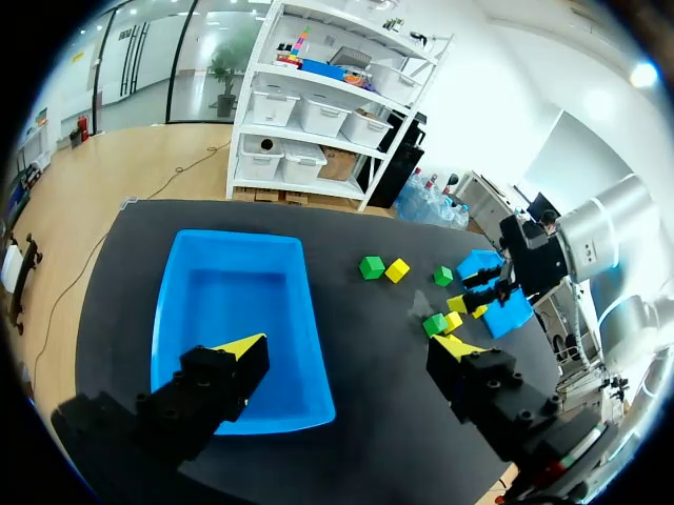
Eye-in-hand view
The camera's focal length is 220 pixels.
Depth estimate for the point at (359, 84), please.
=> Looks like 1169 millimeters.
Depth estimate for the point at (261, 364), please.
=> Looks like 102 millimeters.
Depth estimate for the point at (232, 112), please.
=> Looks like 2000 millimeters.
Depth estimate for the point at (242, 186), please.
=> Looks like 1474 millimeters.
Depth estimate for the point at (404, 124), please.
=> Looks like 1353 millimeters.
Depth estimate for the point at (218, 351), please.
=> Looks like 76 millimeters.
